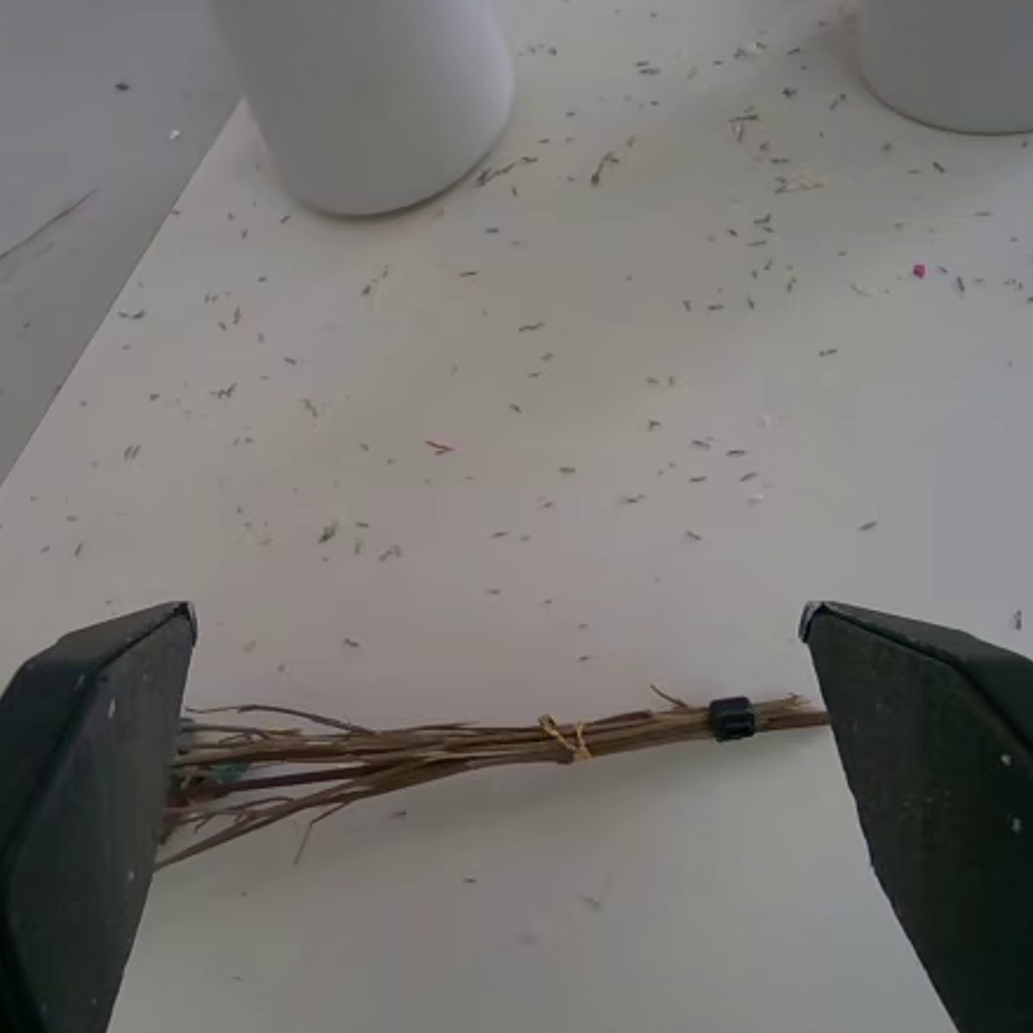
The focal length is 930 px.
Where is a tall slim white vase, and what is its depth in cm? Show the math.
Position in the image: (383, 99)
Opposite edges: (252, 106), (510, 106)
Apparent span = 510 - 252 = 258 px
Physical span: about 7.8 cm
Distance from the camera = focal length * physical span / apparent span = 930 * 7.8 / 258 = 28.1 cm
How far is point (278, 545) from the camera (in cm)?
26.2
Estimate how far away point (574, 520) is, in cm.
23.5
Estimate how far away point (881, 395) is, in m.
0.221
